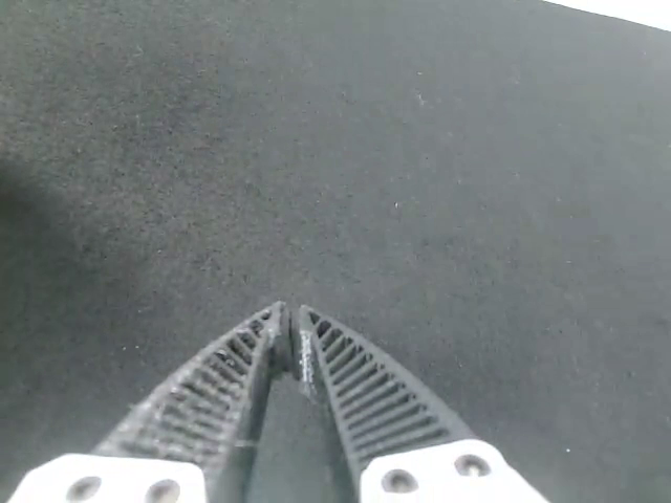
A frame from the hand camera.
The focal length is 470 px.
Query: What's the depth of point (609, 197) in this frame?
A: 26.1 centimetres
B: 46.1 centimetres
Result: A
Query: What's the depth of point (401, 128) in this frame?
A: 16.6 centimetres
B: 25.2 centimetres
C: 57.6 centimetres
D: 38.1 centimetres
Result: B
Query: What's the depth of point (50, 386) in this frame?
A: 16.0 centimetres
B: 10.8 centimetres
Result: A
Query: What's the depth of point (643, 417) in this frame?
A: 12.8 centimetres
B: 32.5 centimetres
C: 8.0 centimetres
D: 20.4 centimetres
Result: D
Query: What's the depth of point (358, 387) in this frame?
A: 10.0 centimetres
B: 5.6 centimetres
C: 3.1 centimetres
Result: A
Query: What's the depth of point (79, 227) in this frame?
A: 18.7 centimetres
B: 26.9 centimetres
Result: A
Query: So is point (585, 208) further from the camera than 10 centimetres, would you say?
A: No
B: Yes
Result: B
